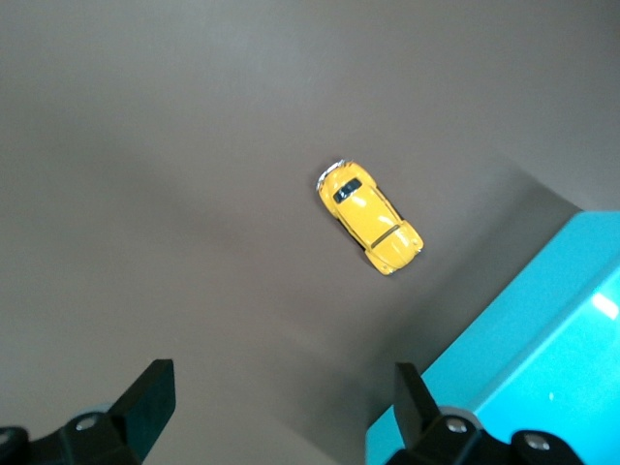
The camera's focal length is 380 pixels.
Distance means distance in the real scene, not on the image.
**How much distance lies between the point at (159,126) and the point at (461,337), point to point?**
About 34 cm apart.

**how far away is the point at (341,248) from the camera in this shot**
Close to 35 cm.

**Determine whether the point at (232,47) is positioned at a distance of less than 67 cm from the camera. Yes or no?**
Yes

**How far off is the point at (471,240) from the point at (232,47)?**
Straight line: 27 cm.

**the depth at the point at (23,35)?**
Approximately 33 cm.

**If I drew a straight line from the point at (387,150) to the point at (23,35), how long would it be?**
~34 cm

**Is the point at (471,240) in excess of 70 cm from the lens? Yes or no?**
No

